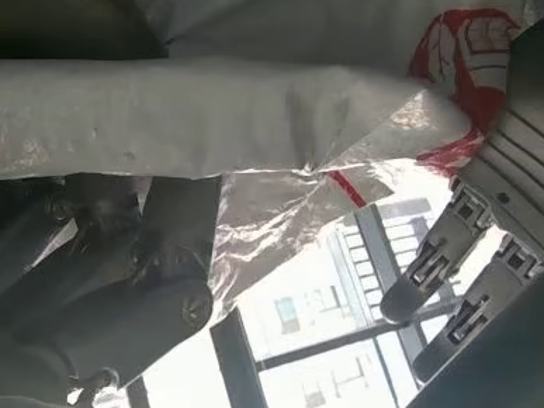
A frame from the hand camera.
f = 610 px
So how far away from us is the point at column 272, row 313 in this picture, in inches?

~136 inches

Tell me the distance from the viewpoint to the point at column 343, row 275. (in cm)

~383 centimetres

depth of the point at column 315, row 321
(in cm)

~359 centimetres

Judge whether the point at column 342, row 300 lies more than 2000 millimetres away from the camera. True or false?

true

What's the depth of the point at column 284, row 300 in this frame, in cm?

~354 centimetres

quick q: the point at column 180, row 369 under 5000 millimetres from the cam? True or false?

true

